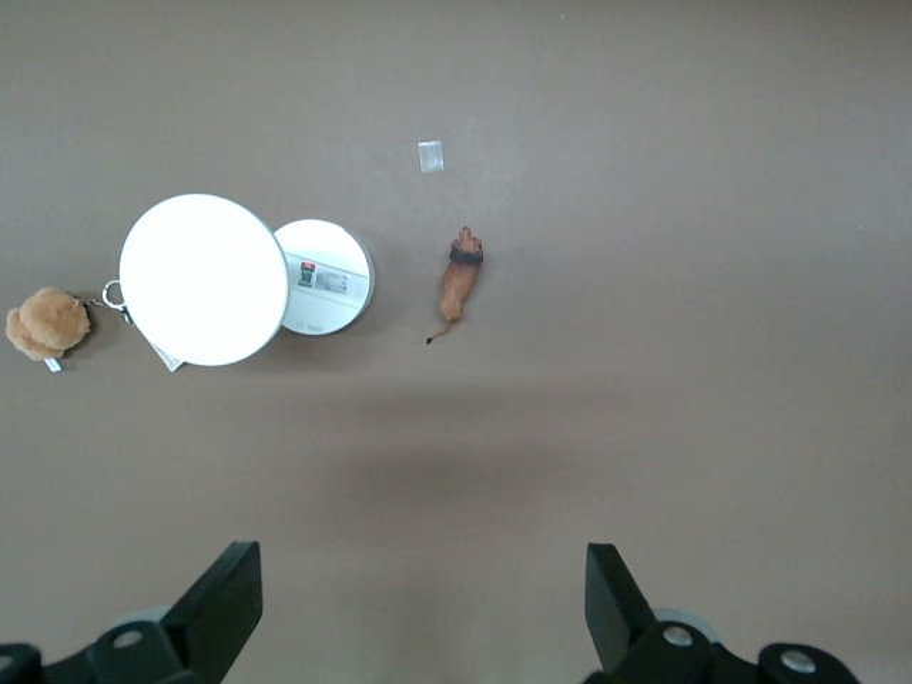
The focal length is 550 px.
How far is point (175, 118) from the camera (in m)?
0.571
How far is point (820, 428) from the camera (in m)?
0.628
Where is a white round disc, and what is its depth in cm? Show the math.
Position in the image: (204, 281)
Edges: (203, 194), (203, 364)
Span in the image = 364 - 194 = 170 px
Physical span ≈ 11.6 cm
Depth = focal length × physical span / span in the image = 550 × 11.6 / 170 = 37.5 cm
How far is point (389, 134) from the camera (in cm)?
57.5
